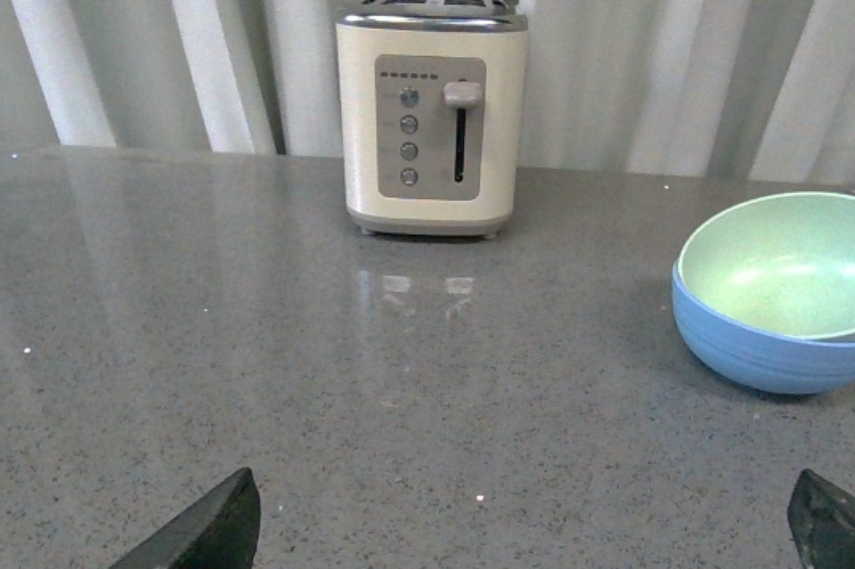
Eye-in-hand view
Q: The green bowl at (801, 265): how far in front of the fingers, along the direction the hand points? (Unit: centimeters) Use a full sentence.
A: Along where the gripper points, the separation between its tips and the green bowl is 32.9 centimetres.
Q: Estimate the left/right move needed to align the gripper with the green bowl. (Unit: centimeters) Use a full sentence.
A: The side-to-side move that centers the gripper on the green bowl is 22.6 centimetres to the right.
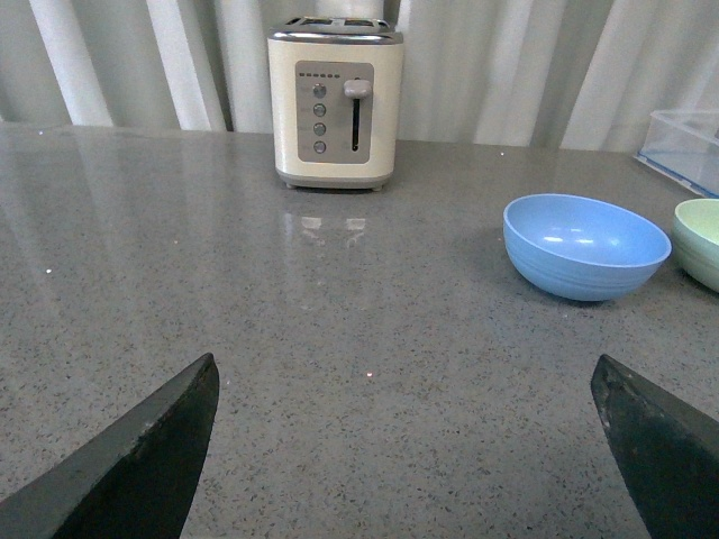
Q: The green bowl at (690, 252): how far in front of the fingers, along the direction the hand points? (Unit: centimeters) Use a full sentence.
A: Along where the gripper points, the separation between its tips and the green bowl is 28.6 centimetres.
Q: Estimate the left/right move needed to align the gripper with the green bowl. (Unit: centimeters) Use a full sentence.
A: The side-to-side move that centers the gripper on the green bowl is 29.6 centimetres to the right.
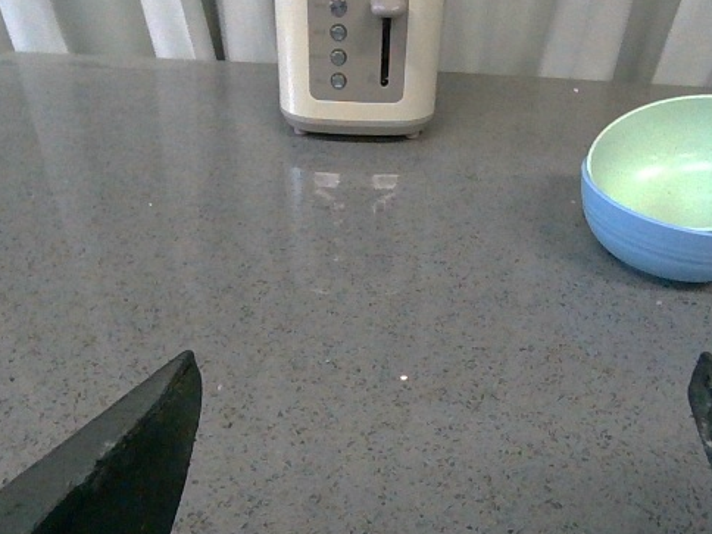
Q: The green bowl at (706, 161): how far in front of the fingers, along the direction the hand points? (Unit: centimeters) Use a full sentence.
A: Along where the gripper points, the separation between its tips and the green bowl is 32.8 centimetres.
Q: Estimate the left/right move needed to align the gripper with the green bowl. (Unit: centimeters) Use a full sentence.
A: The side-to-side move that centers the gripper on the green bowl is 22.9 centimetres to the right.
